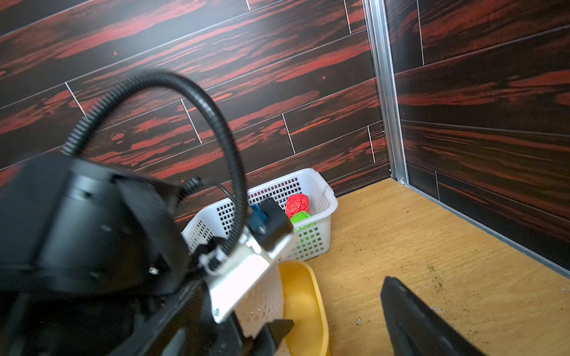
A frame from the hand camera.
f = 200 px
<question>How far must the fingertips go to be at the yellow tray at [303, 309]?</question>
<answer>~0.26 metres.</answer>
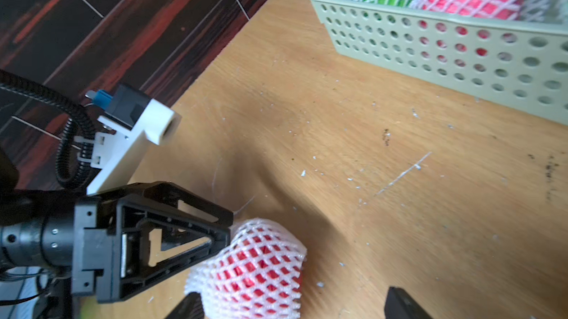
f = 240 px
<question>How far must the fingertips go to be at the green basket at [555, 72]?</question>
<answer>~0.21 metres.</answer>
